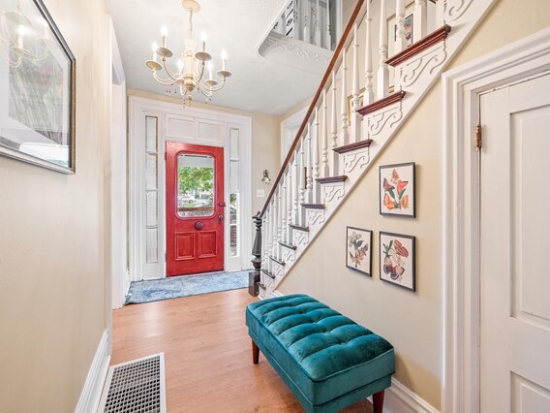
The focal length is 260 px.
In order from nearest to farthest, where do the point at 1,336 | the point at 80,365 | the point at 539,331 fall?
1. the point at 1,336
2. the point at 539,331
3. the point at 80,365

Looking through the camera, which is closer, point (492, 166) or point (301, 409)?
point (492, 166)

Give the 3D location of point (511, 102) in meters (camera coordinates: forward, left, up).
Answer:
(0.98, -0.91, 0.40)

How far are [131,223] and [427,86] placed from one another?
3.82 metres

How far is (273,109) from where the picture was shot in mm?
4470

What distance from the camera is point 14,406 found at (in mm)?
689

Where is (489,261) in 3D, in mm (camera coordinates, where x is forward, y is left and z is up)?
(1057, -894, -228)

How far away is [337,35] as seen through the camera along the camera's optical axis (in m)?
3.18

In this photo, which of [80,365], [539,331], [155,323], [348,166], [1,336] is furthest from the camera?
[155,323]

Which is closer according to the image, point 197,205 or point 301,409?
point 301,409

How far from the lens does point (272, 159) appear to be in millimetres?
4779

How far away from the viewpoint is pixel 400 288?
1387 millimetres

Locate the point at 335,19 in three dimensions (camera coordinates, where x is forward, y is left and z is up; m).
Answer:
(3.24, -0.77, 2.36)

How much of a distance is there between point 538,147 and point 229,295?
3149 millimetres

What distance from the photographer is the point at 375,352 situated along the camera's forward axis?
132cm

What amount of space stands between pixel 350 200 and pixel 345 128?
0.51 metres

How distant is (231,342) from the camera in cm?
224

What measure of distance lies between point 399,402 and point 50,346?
64.1 inches

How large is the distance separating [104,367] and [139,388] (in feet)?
0.96

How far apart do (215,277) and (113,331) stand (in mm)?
1717

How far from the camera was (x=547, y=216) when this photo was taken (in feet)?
2.95

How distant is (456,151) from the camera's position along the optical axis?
3.64 ft

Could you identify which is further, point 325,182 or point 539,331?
point 325,182
